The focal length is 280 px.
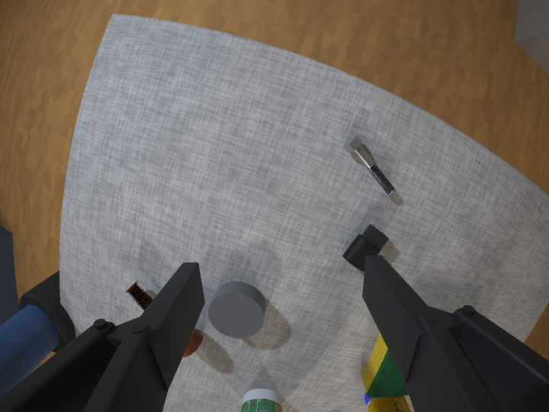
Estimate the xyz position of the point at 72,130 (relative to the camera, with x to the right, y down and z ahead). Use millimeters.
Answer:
(-726, -269, 806)

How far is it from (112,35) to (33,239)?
119.3cm

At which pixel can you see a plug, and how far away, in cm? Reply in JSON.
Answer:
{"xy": [365, 246], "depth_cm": 21.0}

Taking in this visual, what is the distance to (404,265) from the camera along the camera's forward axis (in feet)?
0.75

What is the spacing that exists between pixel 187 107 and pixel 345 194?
5.58 inches

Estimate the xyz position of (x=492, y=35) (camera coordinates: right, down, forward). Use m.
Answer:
(0.802, -0.626, 0.678)

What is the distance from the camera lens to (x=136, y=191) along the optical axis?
0.22 m

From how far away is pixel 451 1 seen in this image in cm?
66.4

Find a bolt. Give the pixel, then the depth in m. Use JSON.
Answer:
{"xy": [368, 162], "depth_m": 0.201}

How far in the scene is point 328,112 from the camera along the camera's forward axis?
0.20 metres

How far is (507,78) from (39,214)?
6.260 ft

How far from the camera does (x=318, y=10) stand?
2.317 feet

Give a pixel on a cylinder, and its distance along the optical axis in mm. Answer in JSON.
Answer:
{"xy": [237, 310], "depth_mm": 221}

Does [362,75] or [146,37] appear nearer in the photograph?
[146,37]

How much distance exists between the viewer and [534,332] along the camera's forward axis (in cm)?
95.9

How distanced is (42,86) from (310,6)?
1.03m

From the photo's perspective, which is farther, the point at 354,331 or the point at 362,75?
the point at 362,75

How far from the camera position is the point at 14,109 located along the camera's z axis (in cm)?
78.5

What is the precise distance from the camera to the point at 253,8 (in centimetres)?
71.0

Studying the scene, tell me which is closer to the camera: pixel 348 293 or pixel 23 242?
pixel 348 293
